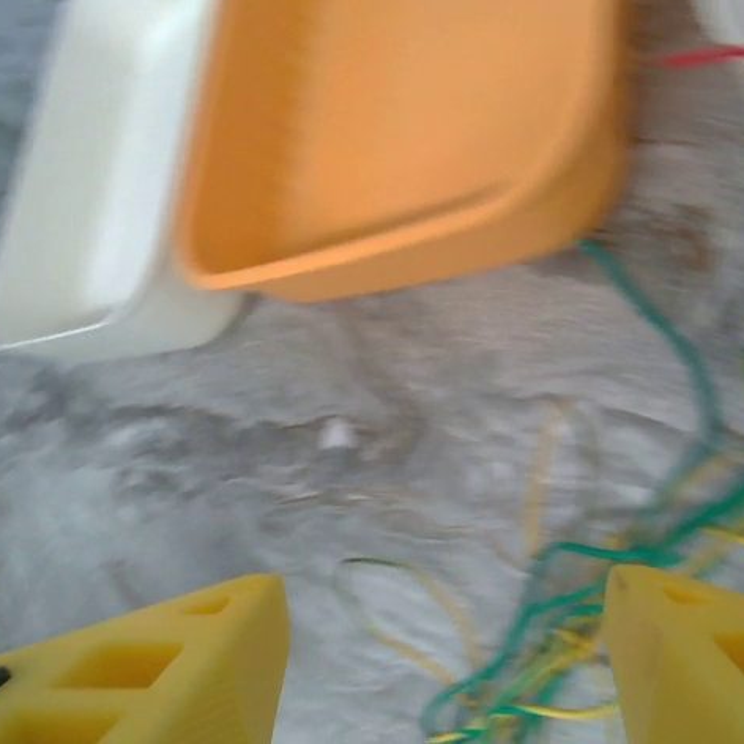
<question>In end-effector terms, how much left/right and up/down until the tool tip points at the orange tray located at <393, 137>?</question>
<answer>left by 26 mm, up by 40 mm</answer>
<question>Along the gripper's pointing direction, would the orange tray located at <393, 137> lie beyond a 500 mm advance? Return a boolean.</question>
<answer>false</answer>
